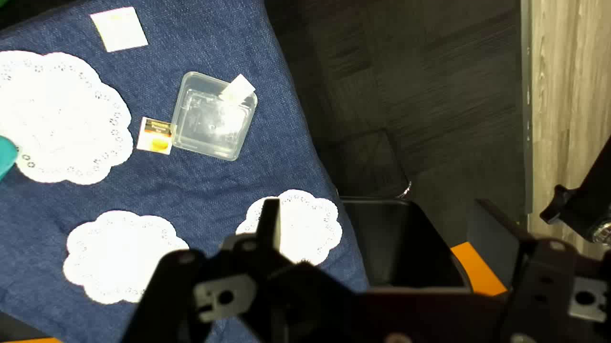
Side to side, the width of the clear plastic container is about 5.3 inches.
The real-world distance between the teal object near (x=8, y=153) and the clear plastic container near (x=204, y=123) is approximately 13.1 inches.
